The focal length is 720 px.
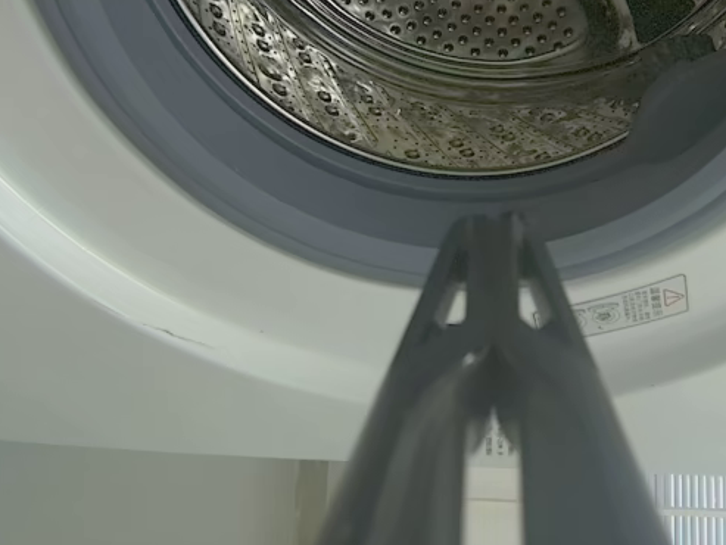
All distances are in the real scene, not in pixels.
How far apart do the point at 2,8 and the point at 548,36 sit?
500 millimetres

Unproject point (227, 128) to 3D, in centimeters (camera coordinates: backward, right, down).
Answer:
(-37.9, -6.7, -7.3)

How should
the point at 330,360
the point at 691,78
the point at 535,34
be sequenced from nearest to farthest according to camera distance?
the point at 691,78, the point at 330,360, the point at 535,34

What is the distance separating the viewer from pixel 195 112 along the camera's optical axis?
1.196ft

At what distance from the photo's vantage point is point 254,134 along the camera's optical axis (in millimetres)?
391

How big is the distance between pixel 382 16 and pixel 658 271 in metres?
0.467

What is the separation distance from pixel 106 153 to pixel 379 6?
1.371 feet

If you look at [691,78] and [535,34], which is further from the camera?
[535,34]

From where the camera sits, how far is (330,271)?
0.389 metres

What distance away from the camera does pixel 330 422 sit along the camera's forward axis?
44.0 cm

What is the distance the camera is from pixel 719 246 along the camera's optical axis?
12.74 inches

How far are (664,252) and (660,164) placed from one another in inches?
1.71

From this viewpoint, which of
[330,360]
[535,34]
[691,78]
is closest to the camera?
[691,78]

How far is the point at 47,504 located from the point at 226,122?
2.081 ft

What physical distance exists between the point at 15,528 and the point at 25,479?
5.0 cm

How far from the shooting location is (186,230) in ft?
1.283

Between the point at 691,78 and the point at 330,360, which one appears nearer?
the point at 691,78

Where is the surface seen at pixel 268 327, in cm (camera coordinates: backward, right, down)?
(-42.1, -5.0, 3.0)

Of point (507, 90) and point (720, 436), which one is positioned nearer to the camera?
point (720, 436)

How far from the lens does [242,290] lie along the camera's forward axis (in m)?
0.410

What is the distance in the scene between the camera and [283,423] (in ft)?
1.469

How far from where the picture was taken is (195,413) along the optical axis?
0.457 meters

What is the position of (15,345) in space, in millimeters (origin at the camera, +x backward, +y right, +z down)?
(-447, -189, 39)
